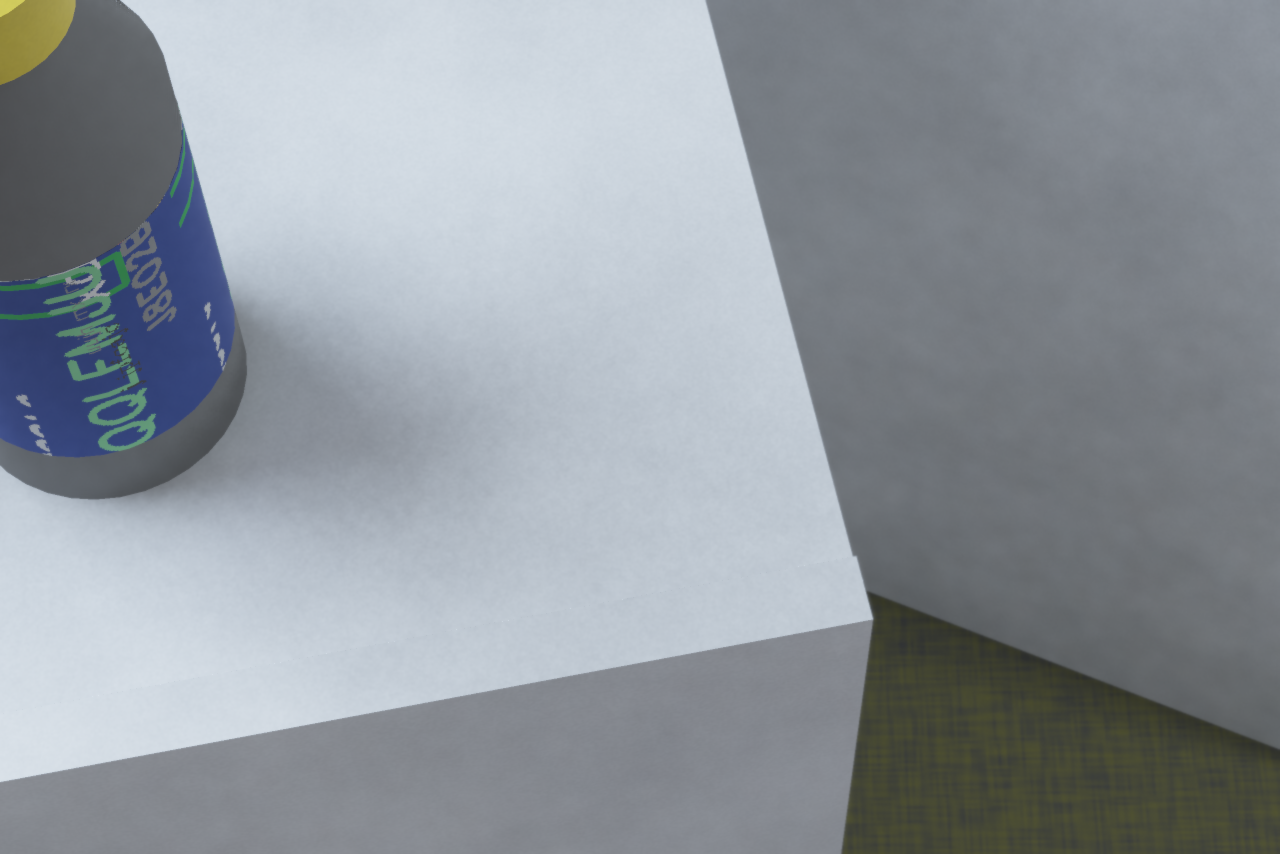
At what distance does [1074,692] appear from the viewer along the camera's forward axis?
109.3 centimetres

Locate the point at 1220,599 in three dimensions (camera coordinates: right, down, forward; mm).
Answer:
(218, 65, 997)

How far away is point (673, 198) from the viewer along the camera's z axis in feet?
1.584

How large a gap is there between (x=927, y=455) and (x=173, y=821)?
57.9 centimetres

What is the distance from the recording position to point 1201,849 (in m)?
1.059

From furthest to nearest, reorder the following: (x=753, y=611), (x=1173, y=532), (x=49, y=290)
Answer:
(x=1173, y=532), (x=753, y=611), (x=49, y=290)

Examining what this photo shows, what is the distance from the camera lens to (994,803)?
1.070 metres

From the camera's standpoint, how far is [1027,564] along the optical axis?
1037 millimetres

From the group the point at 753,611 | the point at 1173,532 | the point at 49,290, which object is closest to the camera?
the point at 49,290

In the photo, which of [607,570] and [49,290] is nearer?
[49,290]

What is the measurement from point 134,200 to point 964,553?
693 mm

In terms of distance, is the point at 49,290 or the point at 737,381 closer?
the point at 49,290

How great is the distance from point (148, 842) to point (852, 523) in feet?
2.080

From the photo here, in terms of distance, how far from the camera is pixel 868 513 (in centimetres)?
105.8

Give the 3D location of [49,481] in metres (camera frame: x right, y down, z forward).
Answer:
(-0.100, 0.009, 0.450)

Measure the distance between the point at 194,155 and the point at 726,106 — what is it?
99mm

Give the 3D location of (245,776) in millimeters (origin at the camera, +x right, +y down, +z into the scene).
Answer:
(-66, 59, 445)

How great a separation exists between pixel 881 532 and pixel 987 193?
0.819 feet

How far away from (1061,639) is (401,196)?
2.111 ft

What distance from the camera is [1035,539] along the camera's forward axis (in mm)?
1018

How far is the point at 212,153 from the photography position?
49.0cm

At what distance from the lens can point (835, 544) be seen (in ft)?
1.468
